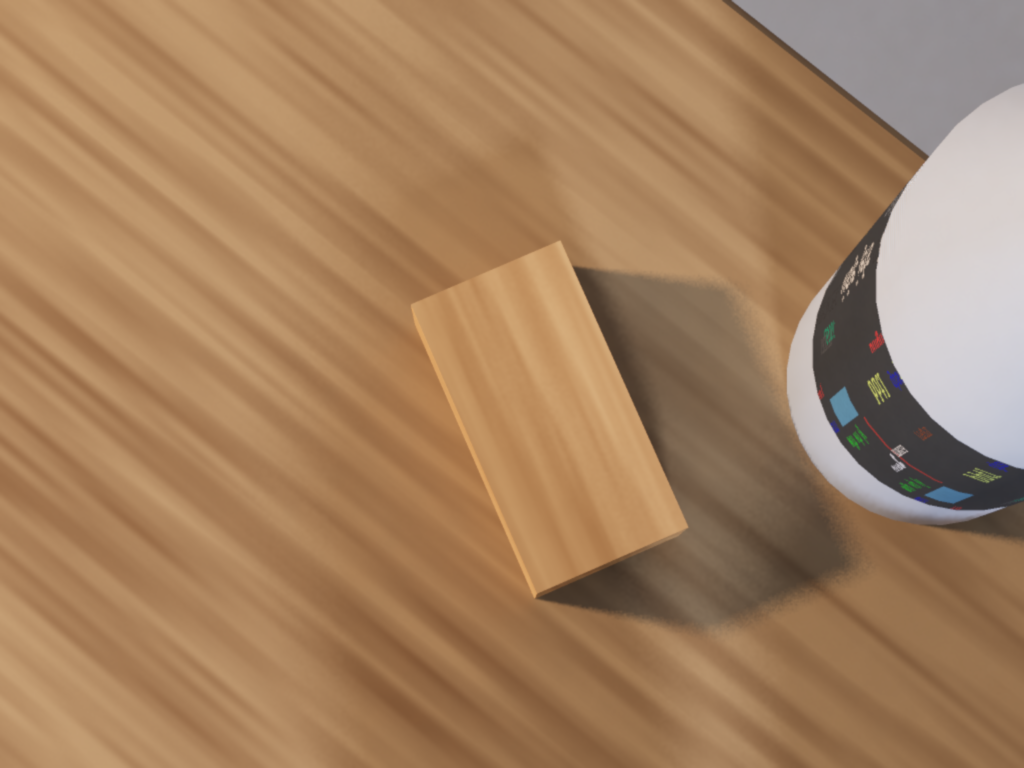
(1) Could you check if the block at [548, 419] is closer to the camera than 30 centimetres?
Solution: no
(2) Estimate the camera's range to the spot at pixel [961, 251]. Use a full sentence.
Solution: The distance from the camera to the spot at pixel [961, 251] is 33.4 centimetres.
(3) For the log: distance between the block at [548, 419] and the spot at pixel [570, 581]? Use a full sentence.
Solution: From the block at [548, 419] to the spot at pixel [570, 581] it is 3.5 centimetres.
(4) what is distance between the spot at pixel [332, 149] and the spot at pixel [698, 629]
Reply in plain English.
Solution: Straight-line distance, the spot at pixel [332, 149] to the spot at pixel [698, 629]: 12.8 centimetres.
